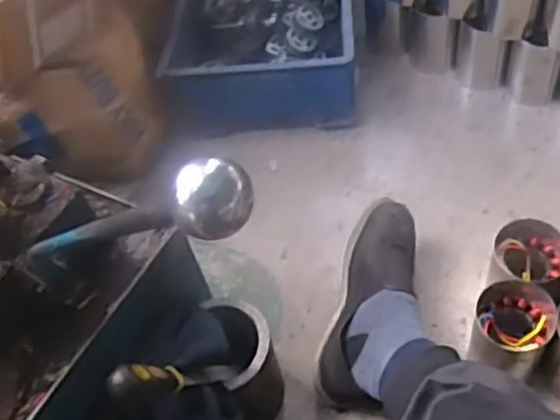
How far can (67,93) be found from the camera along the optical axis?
0.993 metres

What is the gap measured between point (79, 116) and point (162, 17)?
0.247m

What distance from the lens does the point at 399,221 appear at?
89.8cm

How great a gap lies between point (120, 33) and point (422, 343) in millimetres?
634

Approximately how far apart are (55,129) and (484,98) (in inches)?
26.31

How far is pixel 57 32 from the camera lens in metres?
0.962

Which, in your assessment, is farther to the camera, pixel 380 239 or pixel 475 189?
pixel 475 189

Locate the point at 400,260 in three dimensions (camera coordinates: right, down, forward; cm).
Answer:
(15.7, 6.5, 89.3)

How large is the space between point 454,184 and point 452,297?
0.193 metres

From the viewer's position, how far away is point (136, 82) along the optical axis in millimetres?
1054

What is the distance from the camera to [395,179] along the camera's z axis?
105.8 centimetres

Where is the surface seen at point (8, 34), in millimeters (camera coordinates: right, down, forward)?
(-335, -219, 895)

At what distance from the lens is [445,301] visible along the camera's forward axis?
0.928 meters

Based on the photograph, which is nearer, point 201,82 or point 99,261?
point 99,261

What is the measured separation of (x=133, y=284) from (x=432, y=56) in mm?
682

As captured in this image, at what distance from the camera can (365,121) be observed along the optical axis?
1.135m

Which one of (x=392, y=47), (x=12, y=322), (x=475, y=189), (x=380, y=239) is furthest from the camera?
(x=392, y=47)

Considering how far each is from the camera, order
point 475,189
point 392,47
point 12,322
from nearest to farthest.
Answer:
point 12,322 → point 475,189 → point 392,47

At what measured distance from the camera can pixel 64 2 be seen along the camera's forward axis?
37.49 inches

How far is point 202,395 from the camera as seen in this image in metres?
0.707

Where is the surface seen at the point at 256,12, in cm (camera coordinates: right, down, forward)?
(-3.7, -32.4, 113.6)

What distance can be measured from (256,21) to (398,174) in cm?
34.6
